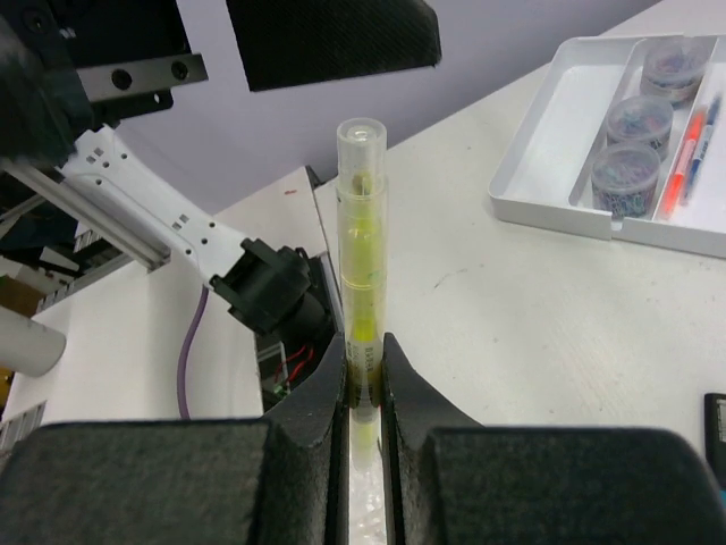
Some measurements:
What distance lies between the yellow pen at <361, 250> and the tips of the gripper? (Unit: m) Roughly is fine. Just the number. 0.06
